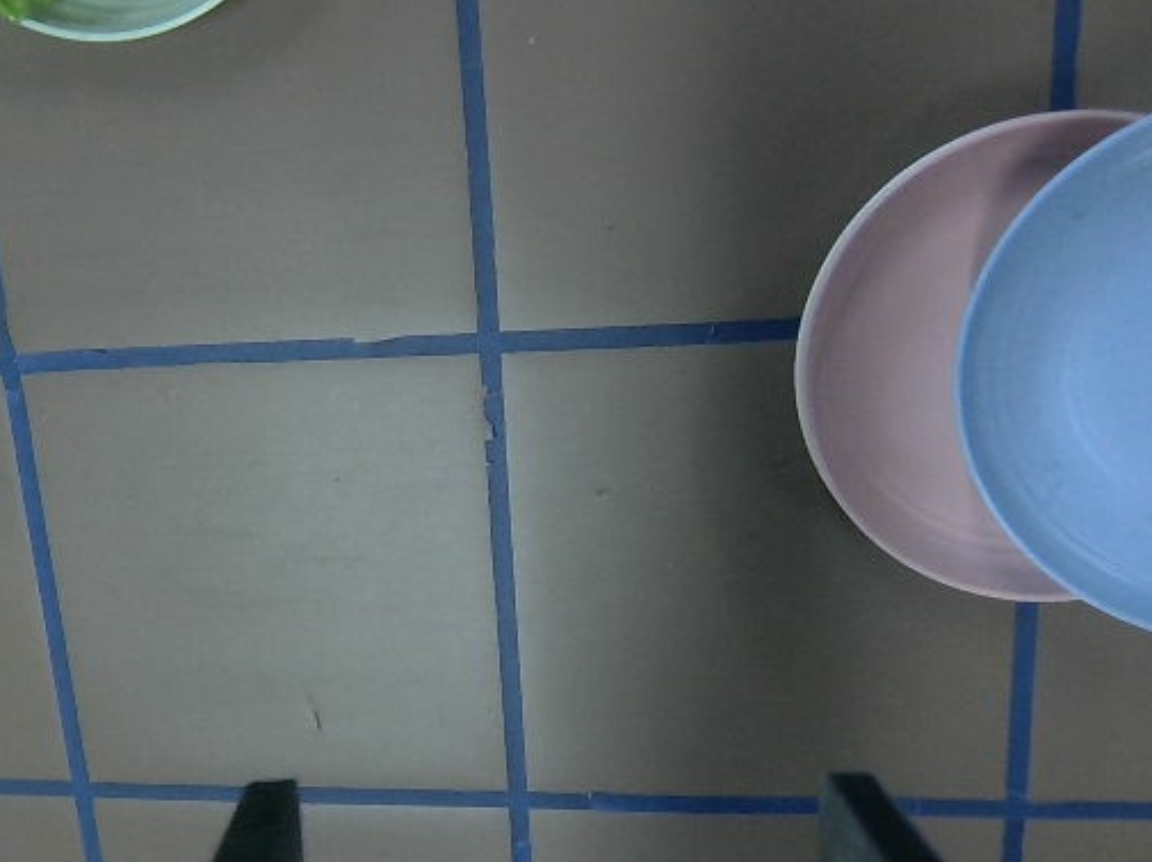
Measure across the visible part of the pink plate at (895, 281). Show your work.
Physical size ≈ 18.2 cm
Edges: (920, 570), (981, 130)
Size in the image = √((981 - 920)² + (570 - 130)²) = 444 px
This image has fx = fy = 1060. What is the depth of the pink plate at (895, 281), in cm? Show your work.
Depth = focal length × physical size / size in the image = 1060 × 18.2 / 444 = 43.5 cm
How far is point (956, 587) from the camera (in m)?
0.49
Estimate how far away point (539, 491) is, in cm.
50.2
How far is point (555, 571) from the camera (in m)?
0.51
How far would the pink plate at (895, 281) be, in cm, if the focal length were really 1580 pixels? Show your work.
Depth = focal length × physical size / size in the image = 1580 × 18.2 / 444 = 64.8 cm
